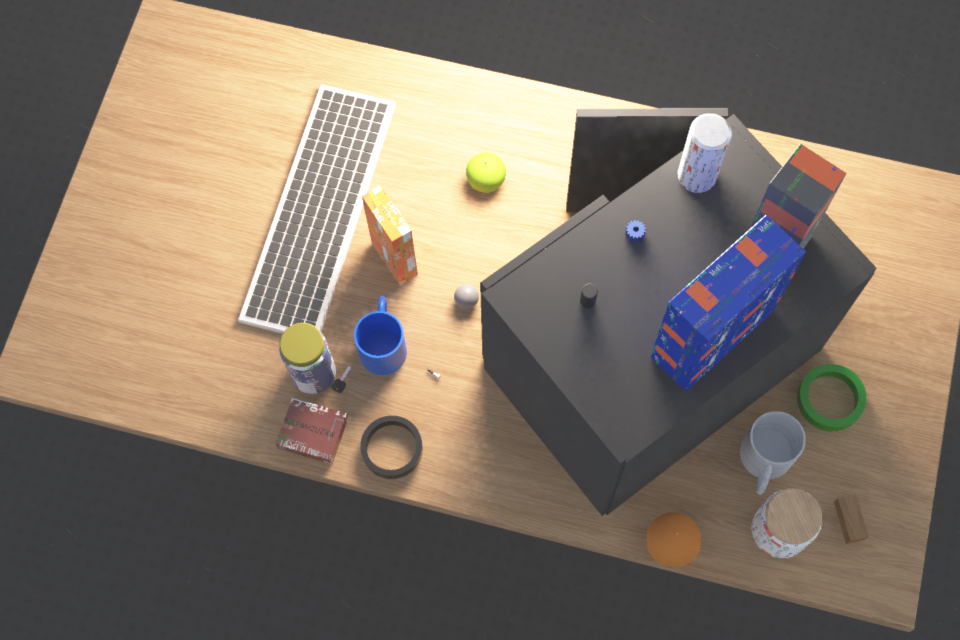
The distance between the lens and the jar at pixel (307, 358) is 1.99 m.
The gear at pixel (633, 228) sits 1.84 m from the camera.
The depth of pixel (797, 528) exceeds that of the box at pixel (725, 302) by 0.33 m.
The keyboard at pixel (317, 211) lies at roughly 2.21 m from the camera.
From where the picture was taken, pixel (833, 306) is about 1.83 m away.
The distance between the lens and pixel (647, 318) is 1.81 m.
